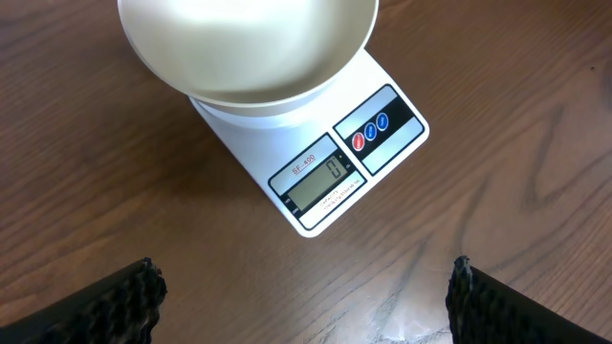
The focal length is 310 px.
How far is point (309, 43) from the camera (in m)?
0.26
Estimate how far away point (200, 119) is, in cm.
28.5
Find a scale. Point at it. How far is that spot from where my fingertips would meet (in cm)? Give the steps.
Where the fingertips would meet: at (305, 282), depth ≈ 9.5 cm
Scale: at (317, 152), depth ≈ 26.5 cm
Forward = object depth − fingertip depth = 26.5 − 9.5 = 17.0 cm
Right of the fingertips ≈ 0.9 cm
Down from the fingertips ≈ -5.1 cm
Distance = √(forward² + right² + down²) = √(17.0² + 0.9² + (-5.1)²) = 17.8 cm
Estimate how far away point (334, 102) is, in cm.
27.1
